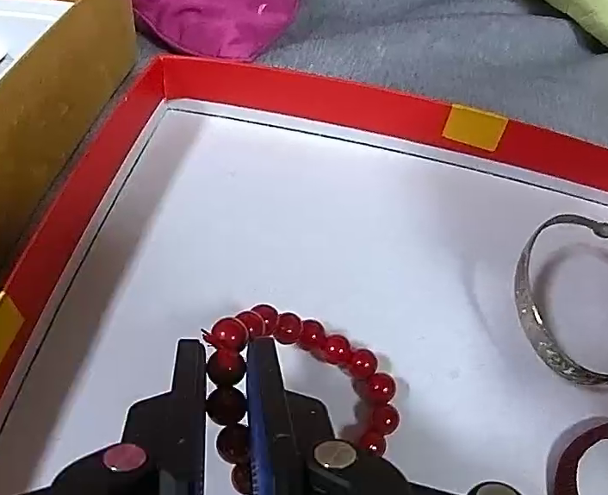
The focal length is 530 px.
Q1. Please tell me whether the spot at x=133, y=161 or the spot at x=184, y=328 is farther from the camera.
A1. the spot at x=133, y=161

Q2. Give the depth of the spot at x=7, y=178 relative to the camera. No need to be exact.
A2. 16 centimetres

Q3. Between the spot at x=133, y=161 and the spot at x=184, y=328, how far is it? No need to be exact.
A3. 8 centimetres

